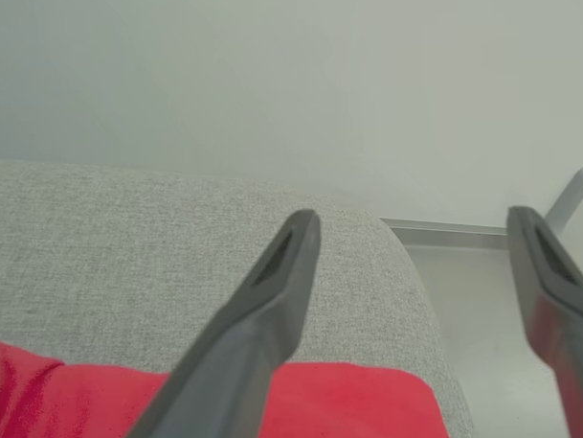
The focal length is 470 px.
Straight-line distance, the folded garment seen at x=357, y=434 to the point at x=25, y=229: 21.0 centimeters.
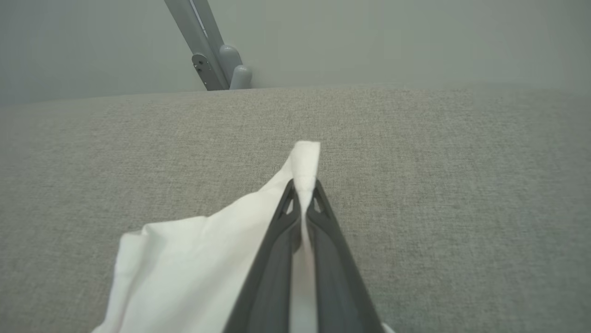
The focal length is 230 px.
Straight-line distance, the point at x=402, y=308 to the point at x=91, y=293: 15.9 centimeters.
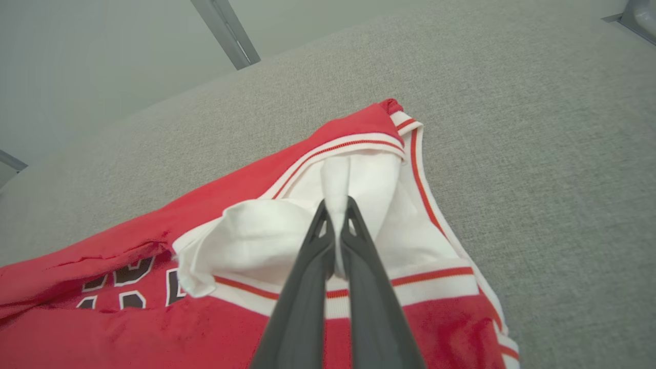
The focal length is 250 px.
Straight-line distance, the point at x=435, y=143 to the metal frame leg seen at x=225, y=33: 64.2 centimeters.
